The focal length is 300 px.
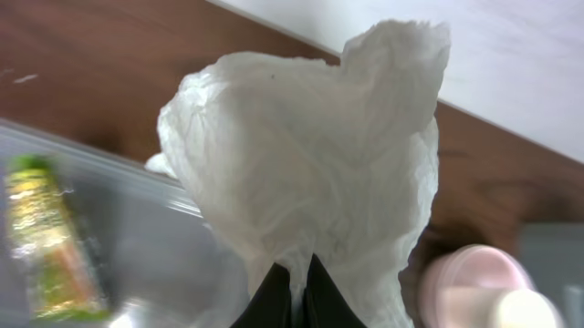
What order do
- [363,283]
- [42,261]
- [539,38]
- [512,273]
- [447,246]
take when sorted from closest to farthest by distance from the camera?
1. [363,283]
2. [42,261]
3. [539,38]
4. [512,273]
5. [447,246]

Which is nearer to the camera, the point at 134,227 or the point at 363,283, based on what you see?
the point at 363,283

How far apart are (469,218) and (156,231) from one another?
0.360 metres

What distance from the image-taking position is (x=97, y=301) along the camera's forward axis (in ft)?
0.738

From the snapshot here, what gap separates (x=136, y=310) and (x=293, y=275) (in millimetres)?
238

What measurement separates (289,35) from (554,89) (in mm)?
302

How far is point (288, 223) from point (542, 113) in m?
0.406

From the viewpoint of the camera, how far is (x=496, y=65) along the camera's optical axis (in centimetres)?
31.1

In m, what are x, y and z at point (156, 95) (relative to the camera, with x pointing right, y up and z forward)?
(-0.141, 0.071, 0.302)

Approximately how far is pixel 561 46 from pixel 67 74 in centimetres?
46.7

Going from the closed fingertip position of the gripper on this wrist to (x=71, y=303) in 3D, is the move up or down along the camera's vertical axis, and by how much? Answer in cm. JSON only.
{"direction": "down", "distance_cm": 6.8}

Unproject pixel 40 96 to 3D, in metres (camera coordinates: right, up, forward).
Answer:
(-0.236, 0.064, 0.272)

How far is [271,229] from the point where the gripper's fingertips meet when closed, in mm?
15

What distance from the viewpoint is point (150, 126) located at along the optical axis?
293 mm

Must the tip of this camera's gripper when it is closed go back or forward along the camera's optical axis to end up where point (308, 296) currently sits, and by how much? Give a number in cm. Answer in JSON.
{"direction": "back", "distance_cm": 3.0}

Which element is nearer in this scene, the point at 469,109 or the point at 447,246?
the point at 447,246

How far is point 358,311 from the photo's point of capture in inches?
4.13

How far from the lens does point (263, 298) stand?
0.064m

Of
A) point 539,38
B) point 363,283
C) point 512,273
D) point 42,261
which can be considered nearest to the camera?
point 363,283

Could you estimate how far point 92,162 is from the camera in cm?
27.0

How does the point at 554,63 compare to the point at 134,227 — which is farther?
the point at 554,63

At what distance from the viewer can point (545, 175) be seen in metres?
0.424

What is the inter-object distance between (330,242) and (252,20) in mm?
327

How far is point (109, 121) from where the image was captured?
28.3 centimetres

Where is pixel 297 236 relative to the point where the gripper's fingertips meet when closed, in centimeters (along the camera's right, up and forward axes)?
(0.2, 0.9, 0.6)

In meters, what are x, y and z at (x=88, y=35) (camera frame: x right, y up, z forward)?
(-0.210, 0.131, 0.298)

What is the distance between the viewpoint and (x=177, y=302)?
10.18 inches
